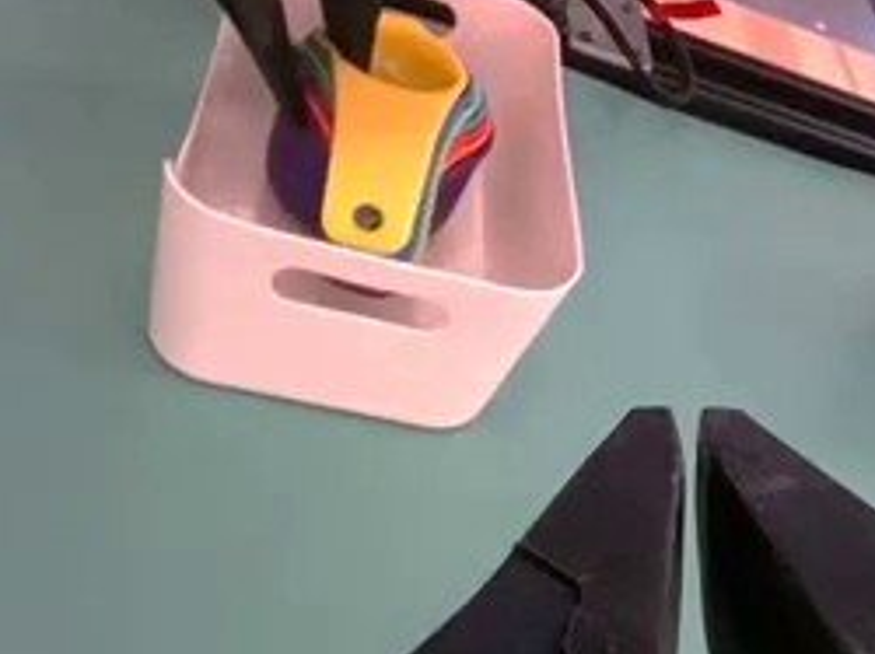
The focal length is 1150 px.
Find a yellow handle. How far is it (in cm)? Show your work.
Location: (393, 96)
Opposite edges: (333, 117), (436, 150)
Size in the image = √((436 - 333)² + (150 - 117)²) = 108 px
Actual size ≈ 3.7 cm
Distance from the camera = focal length · actual size / size in the image = 1150 · 3.7 / 108 = 39.4 cm
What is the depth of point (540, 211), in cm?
43.1
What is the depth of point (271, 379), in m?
0.393
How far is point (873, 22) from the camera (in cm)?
294.3
